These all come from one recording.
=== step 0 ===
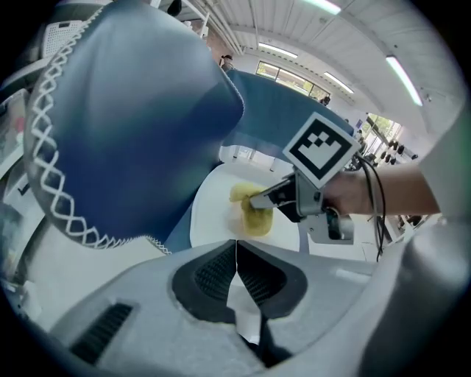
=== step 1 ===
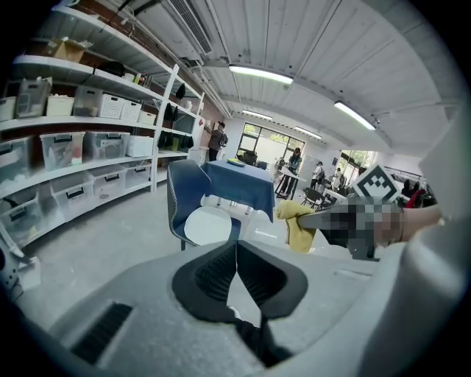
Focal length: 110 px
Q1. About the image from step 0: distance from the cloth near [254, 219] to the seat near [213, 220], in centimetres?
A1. 9.6

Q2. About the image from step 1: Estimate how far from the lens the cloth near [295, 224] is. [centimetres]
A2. 21.5

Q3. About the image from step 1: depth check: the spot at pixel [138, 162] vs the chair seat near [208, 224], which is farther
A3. spot at pixel [138, 162]

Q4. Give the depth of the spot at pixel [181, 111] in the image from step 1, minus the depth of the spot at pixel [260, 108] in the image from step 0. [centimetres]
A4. 143.1

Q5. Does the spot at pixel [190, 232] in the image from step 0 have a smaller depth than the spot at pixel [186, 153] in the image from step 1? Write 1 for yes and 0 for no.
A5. 1

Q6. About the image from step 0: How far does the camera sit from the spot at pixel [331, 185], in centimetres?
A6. 10.7

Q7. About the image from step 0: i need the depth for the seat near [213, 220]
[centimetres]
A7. 25.1

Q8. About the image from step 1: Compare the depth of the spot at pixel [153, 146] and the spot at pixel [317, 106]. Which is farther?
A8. spot at pixel [317, 106]

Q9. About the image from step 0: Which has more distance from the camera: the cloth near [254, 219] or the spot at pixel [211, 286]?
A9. cloth near [254, 219]

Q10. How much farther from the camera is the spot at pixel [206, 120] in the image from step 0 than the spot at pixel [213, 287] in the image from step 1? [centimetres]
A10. 16.9

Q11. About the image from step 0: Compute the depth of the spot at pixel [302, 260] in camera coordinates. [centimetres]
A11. 6.1

